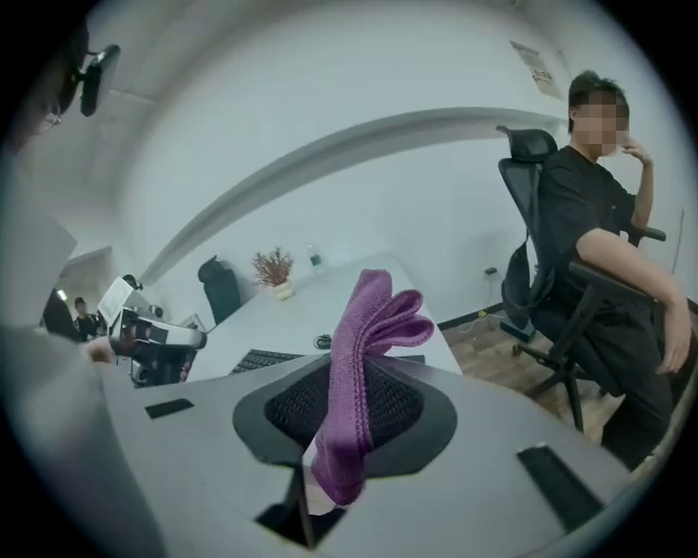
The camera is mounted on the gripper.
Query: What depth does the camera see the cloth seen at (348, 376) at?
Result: ~9.2 cm
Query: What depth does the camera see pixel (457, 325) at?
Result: ~114.1 cm
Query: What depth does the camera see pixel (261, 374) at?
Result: ~7.0 cm
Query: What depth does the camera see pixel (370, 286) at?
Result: ~11.7 cm
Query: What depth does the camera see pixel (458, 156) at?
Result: ~77.6 cm
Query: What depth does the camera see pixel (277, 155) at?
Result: ~76.6 cm
